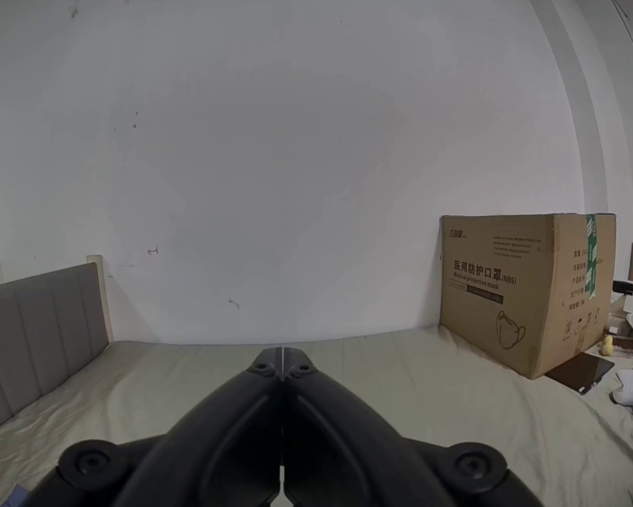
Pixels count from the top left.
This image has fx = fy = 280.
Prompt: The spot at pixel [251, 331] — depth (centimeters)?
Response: 110.6

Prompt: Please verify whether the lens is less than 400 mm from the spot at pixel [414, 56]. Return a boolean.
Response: False

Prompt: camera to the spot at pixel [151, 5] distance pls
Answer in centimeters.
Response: 84.3

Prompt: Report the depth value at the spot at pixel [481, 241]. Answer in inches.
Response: 37.1

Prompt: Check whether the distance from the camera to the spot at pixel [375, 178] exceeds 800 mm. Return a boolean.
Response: True

